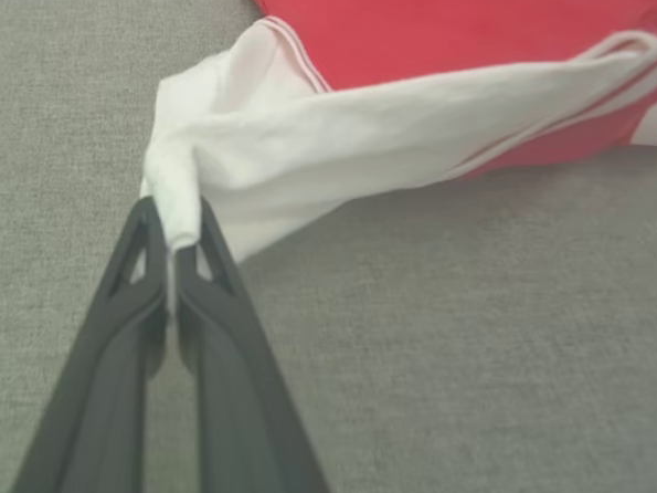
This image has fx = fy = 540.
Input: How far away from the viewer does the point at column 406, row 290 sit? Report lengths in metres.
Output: 0.201
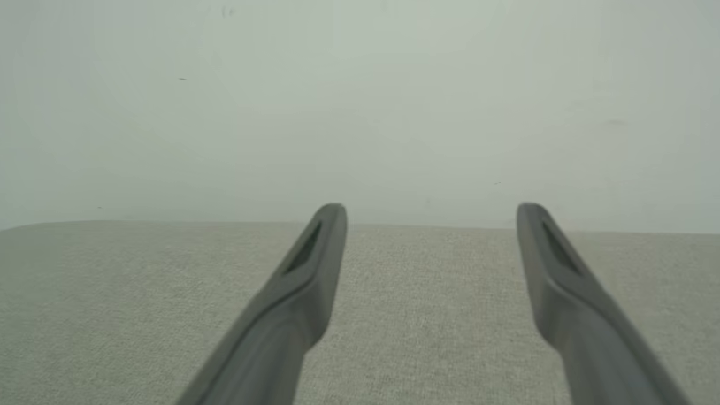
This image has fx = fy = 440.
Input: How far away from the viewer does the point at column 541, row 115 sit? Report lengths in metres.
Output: 0.570
